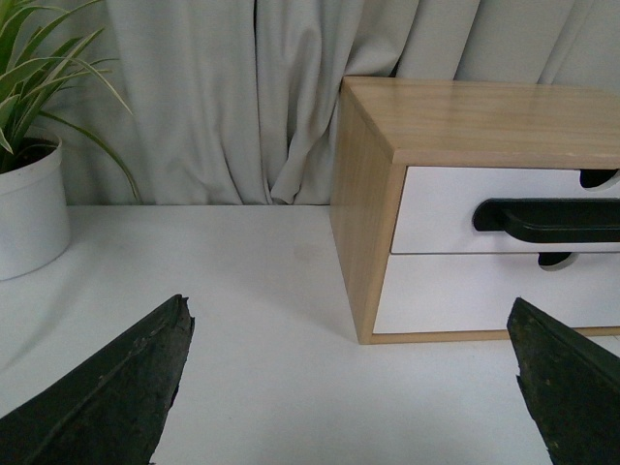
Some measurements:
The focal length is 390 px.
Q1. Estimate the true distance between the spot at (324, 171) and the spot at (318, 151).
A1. ~3.7 centimetres

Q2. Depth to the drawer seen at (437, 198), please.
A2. ~29.3 centimetres

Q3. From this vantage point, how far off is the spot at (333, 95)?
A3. ~48.7 centimetres

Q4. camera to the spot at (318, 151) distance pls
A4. ~54.5 centimetres

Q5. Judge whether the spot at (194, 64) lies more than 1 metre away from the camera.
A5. No

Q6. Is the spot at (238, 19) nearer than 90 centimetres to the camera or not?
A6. Yes

